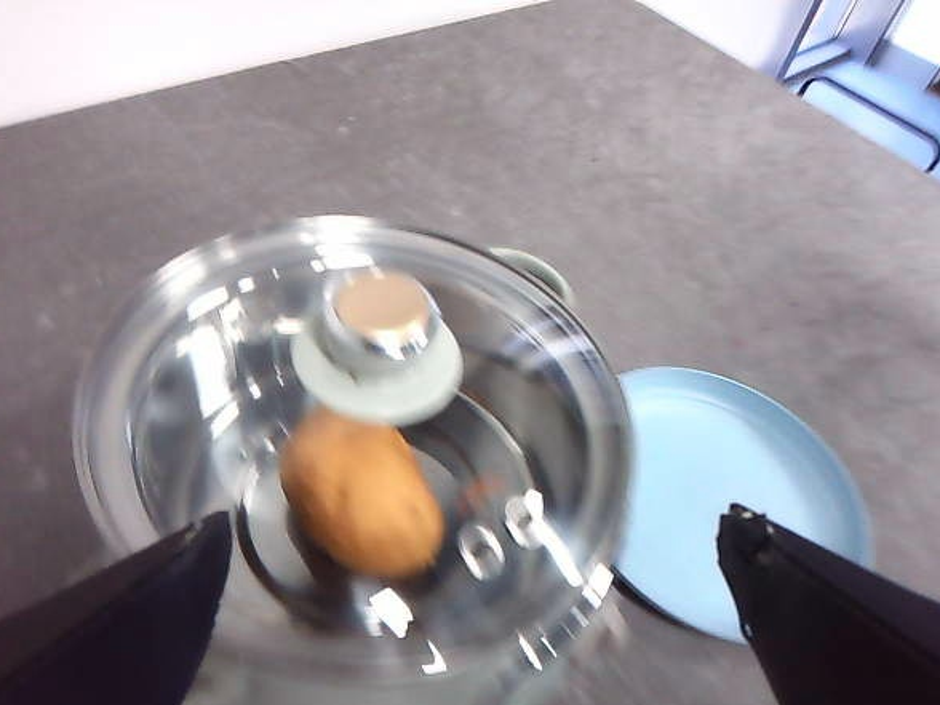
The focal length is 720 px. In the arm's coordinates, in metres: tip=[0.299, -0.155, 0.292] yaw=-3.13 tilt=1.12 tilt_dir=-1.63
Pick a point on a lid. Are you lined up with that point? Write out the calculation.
Lid: pixel (357, 434)
Spot straight below the gripper: below the picture
Gap right in the picture ≈ -0.035 m
Gap up in the picture ≈ 0.155 m
Picture right, in the arm's axes = (cos(yaw), sin(yaw)) = (cos(-3.13), sin(-3.13)) = (-1.000, -0.012)
Picture up, in the arm's axes = (-sin(yaw), cos(yaw)) = (0.012, -1.000)
Move = gap right · picture right + gap up · picture up = -0.035 · (-1.000, -0.012) + 0.155 · (0.012, -1.000) = (0.037, -0.155) m
Goal = tip + move = (0.299, -0.155) + (0.037, -0.155) = (0.336, -0.310) m
Distance to move = √(0.037² + (-0.155)²) = 0.159 m
Lined up (within 0.02 m)? 0.159 ≥ 0.02, so no
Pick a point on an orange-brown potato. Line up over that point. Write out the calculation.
Orange-brown potato: pixel (360, 491)
Spot straight below the gripper: below the picture
Gap right in the picture ≈ -0.031 m
Gap up in the picture ≈ 0.125 m
Picture right, in the arm's axes = (cos(yaw), sin(yaw)) = (cos(-3.13), sin(-3.13)) = (-1.000, -0.012)
Picture up, in the arm's axes = (-sin(yaw), cos(yaw)) = (0.012, -1.000)
Move = gap right · picture right + gap up · picture up = -0.031 · (-1.000, -0.012) + 0.125 · (0.012, -1.000) = (0.033, -0.125) m
Goal = tip + move = (0.299, -0.155) + (0.033, -0.125) = (0.332, -0.280) m
Distance to move = √(0.033² + (-0.125)²) = 0.129 m
Lined up before moving (within 0.02 m)? 0.129 ≥ 0.02, so no
